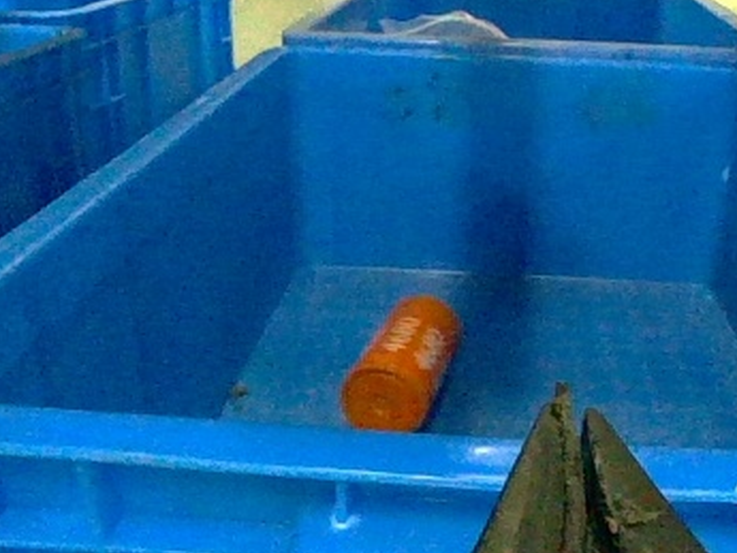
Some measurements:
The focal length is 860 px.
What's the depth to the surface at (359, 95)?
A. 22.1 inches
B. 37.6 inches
A. 22.1 inches
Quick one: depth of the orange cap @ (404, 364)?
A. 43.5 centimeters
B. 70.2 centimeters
A. 43.5 centimeters
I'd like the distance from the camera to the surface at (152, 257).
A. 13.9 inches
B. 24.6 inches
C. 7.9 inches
A. 13.9 inches
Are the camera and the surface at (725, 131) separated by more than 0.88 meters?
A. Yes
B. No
B. No
